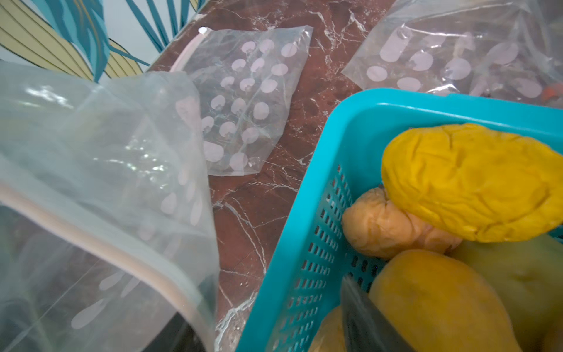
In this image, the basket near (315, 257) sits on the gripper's right.
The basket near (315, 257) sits 13.5 centimeters from the camera.
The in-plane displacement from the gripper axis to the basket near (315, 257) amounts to 2.6 centimeters to the right and 2.0 centimeters down.
